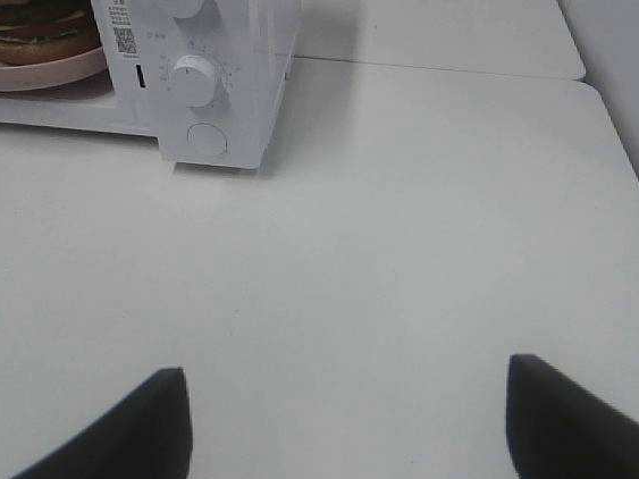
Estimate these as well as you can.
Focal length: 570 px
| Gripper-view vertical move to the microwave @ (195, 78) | Up |
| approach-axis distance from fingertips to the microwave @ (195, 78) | 373 mm |
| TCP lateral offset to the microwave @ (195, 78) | 110 mm to the left |
